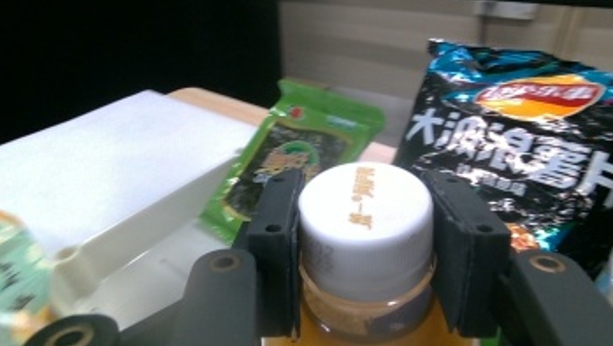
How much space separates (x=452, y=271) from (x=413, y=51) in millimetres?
1451

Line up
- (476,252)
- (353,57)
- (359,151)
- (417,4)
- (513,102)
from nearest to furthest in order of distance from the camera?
(476,252) < (513,102) < (359,151) < (417,4) < (353,57)

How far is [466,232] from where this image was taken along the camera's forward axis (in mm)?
72

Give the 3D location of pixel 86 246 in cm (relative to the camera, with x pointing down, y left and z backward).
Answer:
(5.2, 15.5, -27.8)

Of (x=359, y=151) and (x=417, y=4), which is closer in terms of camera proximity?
(x=359, y=151)

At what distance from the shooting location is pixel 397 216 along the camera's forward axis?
82 millimetres

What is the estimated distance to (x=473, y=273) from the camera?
7.2cm

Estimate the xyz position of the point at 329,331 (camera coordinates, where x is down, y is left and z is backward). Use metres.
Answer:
(0.036, -0.005, -0.087)

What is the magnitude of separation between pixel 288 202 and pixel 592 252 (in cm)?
15.9

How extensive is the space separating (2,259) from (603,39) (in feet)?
4.584

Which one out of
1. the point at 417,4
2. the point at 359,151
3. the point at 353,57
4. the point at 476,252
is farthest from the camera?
the point at 353,57

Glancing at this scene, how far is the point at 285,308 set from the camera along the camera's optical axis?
0.076 meters

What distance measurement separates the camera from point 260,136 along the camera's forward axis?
1.146ft

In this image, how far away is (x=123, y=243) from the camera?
0.298 meters

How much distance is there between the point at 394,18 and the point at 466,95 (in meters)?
1.300

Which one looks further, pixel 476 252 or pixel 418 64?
pixel 418 64

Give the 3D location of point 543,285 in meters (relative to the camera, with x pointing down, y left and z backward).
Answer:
(0.018, -0.039, -0.060)

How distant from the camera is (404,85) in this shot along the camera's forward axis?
58.74 inches

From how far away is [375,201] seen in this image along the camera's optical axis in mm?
87

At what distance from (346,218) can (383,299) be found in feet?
0.063

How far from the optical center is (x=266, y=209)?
0.084m

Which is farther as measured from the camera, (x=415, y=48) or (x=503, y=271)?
(x=415, y=48)

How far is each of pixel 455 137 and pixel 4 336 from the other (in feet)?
0.767
